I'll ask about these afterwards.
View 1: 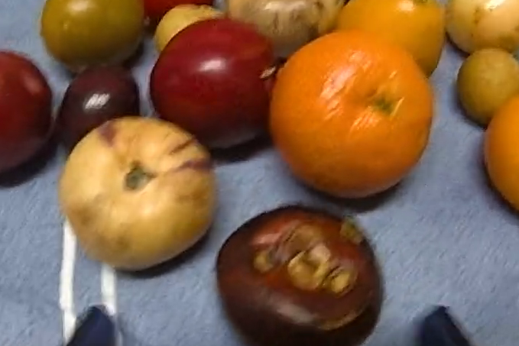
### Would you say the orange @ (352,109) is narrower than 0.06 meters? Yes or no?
Yes

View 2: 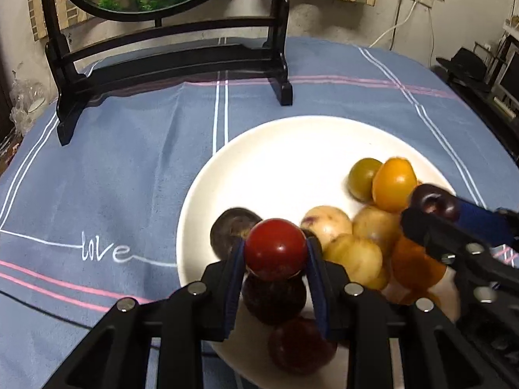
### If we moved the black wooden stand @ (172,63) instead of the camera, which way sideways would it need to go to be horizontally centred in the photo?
Right

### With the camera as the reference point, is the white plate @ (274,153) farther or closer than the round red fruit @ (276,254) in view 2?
Farther

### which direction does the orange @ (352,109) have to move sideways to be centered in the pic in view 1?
Left

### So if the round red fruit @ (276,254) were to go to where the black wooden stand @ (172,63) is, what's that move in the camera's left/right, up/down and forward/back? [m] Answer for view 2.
Left by 0.149 meters, up by 0.205 meters, forward by 0.195 meters

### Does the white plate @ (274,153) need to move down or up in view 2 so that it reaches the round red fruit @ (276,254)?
Down

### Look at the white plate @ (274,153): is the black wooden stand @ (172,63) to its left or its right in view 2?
Left

